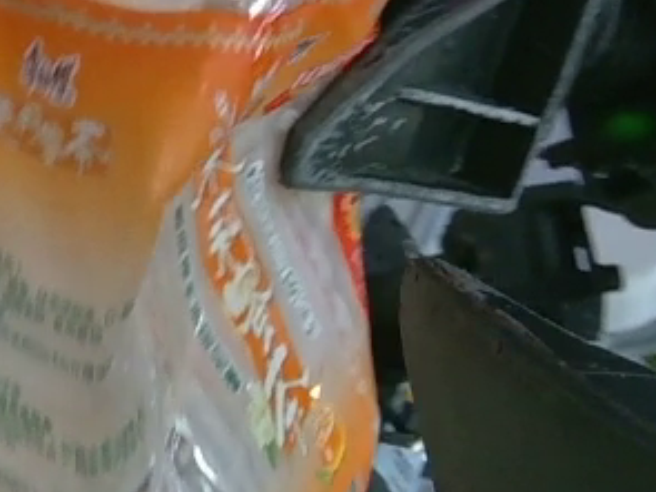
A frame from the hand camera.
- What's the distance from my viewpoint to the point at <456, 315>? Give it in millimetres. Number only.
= 130
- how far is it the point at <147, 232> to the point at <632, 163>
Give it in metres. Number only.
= 0.270
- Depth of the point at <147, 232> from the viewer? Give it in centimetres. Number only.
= 12.3
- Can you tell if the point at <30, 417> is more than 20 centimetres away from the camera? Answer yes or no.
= No.
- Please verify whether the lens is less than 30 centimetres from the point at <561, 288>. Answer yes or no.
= No.
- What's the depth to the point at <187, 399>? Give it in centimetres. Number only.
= 16.1
